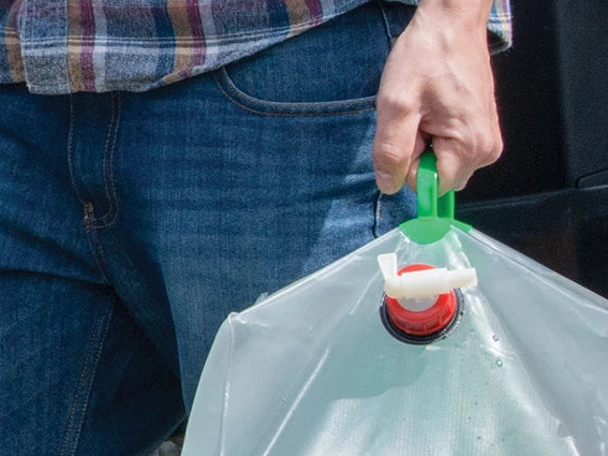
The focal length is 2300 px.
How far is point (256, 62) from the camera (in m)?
1.510
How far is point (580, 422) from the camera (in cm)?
144.9
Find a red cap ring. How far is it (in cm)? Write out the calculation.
Pixel: (419, 318)
Edge pixels: (382, 320), (458, 309)
Apparent size = sqrt((458 - 382)**2 + (320 - 309)**2) = 77 px
Actual size ~ 4.9 cm
Depth = focal length * actual size / apparent size = 2300 * 4.9 / 77 = 146.4 cm
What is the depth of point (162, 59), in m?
1.522
